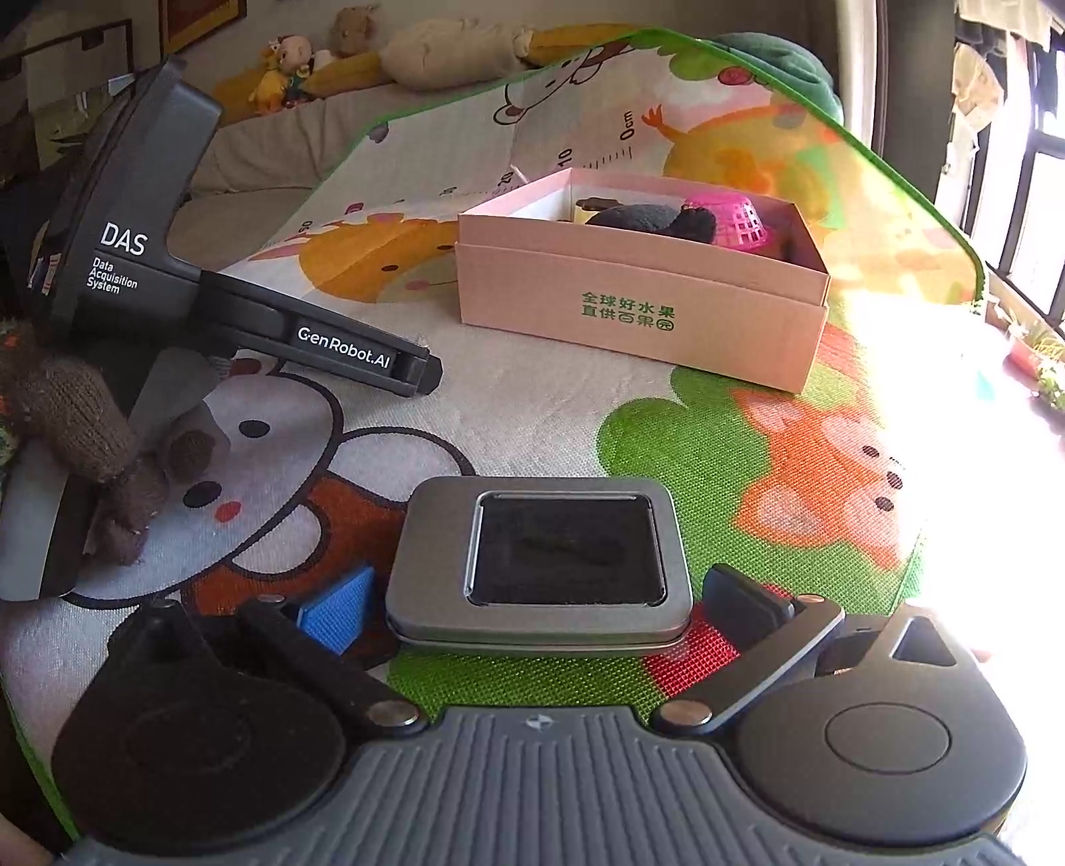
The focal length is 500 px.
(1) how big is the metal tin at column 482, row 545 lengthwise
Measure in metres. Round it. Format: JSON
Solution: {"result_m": 0.08}
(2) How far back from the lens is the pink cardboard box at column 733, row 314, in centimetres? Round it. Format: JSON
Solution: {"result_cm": 22}
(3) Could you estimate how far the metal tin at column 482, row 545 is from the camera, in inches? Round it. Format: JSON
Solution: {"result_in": 5}
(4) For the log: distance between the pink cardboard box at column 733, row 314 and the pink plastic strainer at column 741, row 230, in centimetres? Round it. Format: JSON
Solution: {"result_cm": 11}
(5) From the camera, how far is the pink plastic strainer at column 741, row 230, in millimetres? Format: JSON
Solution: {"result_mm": 289}
